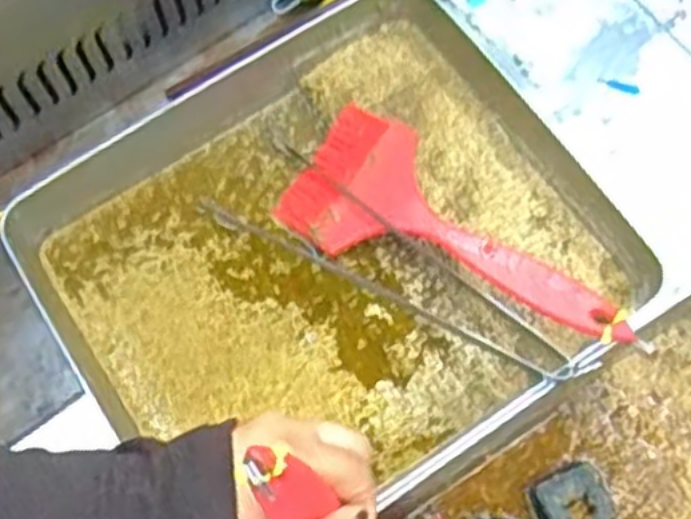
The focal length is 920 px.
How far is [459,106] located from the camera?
0.649 metres

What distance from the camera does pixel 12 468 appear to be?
39.5 centimetres

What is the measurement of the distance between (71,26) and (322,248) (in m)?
0.216

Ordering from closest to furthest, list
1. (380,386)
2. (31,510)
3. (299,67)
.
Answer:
(31,510)
(380,386)
(299,67)

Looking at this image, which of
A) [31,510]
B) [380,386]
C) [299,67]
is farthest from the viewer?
[299,67]

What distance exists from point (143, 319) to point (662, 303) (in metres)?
0.330

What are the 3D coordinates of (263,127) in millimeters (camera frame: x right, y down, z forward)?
(-59, -94, 660)

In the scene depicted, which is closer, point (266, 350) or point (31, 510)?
point (31, 510)

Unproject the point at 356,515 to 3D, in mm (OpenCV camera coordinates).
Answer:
(5, 116, 416)

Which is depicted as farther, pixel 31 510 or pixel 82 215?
pixel 82 215

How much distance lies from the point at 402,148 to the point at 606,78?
0.170 meters

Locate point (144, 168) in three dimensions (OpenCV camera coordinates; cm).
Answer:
(-13.8, -6.2, 63.4)

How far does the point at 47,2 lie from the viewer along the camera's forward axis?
22.10 inches

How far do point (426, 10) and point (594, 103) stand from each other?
13.9 cm

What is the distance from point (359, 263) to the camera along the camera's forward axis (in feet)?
2.037

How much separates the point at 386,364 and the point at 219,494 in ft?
0.749

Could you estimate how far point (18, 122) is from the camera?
0.636 meters

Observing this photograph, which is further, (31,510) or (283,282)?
(283,282)

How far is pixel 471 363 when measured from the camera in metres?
0.595

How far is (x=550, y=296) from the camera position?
55.0 cm

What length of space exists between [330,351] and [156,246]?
142mm

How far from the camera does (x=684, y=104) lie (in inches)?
26.24

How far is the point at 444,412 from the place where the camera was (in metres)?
0.586
